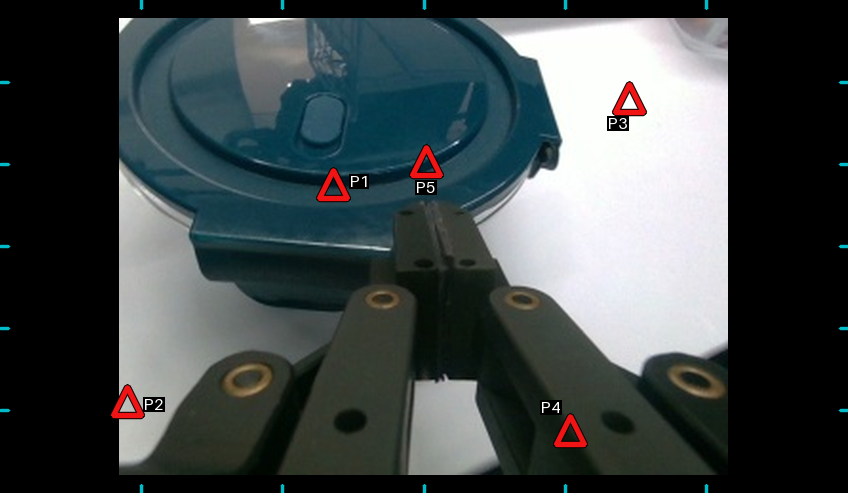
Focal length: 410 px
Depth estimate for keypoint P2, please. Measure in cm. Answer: 12.9
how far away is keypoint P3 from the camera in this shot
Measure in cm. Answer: 28.7
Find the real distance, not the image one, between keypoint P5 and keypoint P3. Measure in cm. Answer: 21.6
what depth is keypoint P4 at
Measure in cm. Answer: 5.2
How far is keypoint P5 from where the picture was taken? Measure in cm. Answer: 13.7
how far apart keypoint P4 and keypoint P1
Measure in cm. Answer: 9.7
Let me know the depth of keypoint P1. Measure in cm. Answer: 12.6
